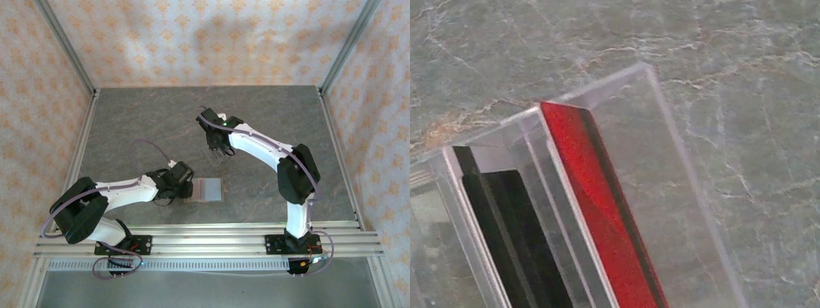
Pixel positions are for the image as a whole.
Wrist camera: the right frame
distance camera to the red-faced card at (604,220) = 13 cm
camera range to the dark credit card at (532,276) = 15 cm
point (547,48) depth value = 20 cm
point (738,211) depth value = 21 cm
